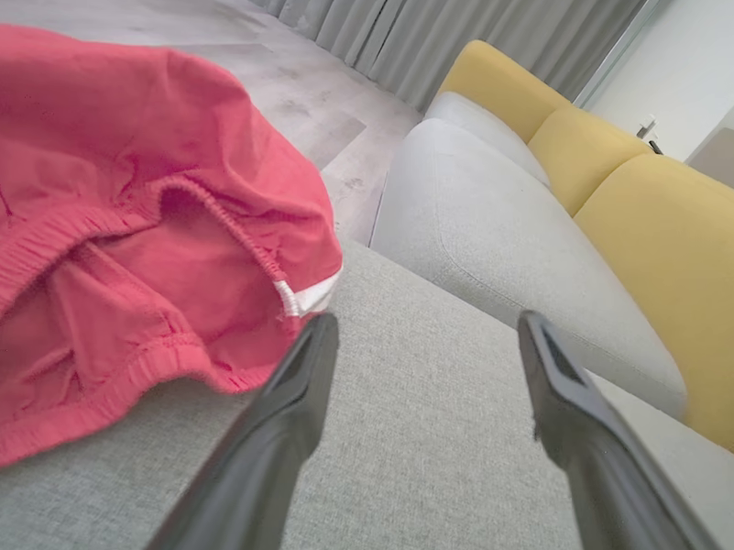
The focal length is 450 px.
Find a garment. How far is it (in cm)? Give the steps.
Location: (49, 216)
Endpoints: (90, 42), (90, 433)
Size in pixels = 433 - 42 = 391 px
Real size ≈ 14.7 cm
Depth = focal length * real size / size in pixels = 450 * 14.7 / 391 = 16.9 cm
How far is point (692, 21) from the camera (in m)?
2.337
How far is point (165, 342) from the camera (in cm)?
17.1
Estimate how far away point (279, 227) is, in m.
0.239
